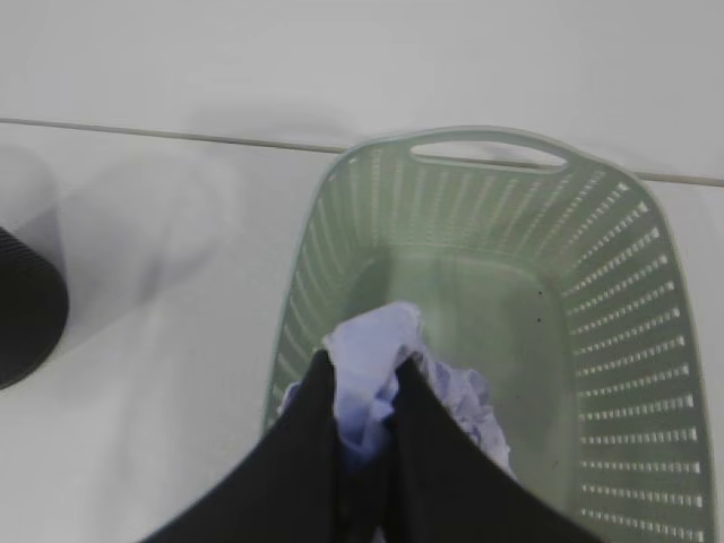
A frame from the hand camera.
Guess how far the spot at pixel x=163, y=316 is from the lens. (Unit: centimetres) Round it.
29

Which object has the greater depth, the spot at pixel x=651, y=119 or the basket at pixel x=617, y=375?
spot at pixel x=651, y=119

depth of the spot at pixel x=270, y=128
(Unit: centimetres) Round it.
33

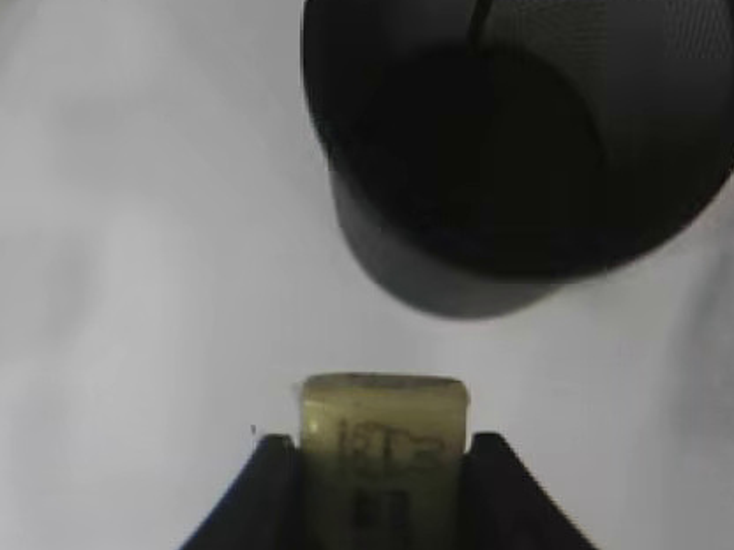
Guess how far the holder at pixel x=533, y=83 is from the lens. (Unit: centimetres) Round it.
24

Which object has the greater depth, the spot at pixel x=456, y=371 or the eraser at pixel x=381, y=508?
spot at pixel x=456, y=371

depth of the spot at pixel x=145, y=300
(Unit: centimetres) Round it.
25

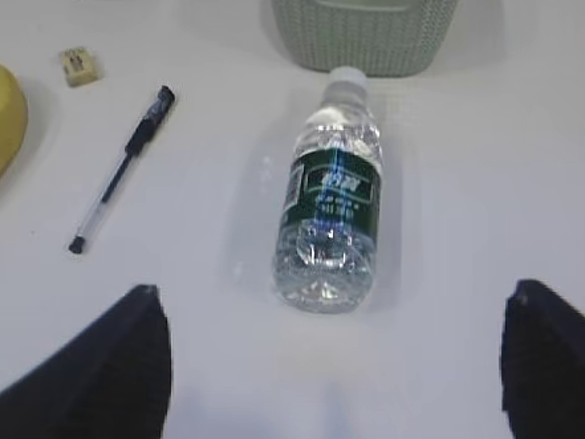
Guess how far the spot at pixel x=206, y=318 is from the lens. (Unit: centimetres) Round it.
40

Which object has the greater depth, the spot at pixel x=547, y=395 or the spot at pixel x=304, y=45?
spot at pixel x=304, y=45

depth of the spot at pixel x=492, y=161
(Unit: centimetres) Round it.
47

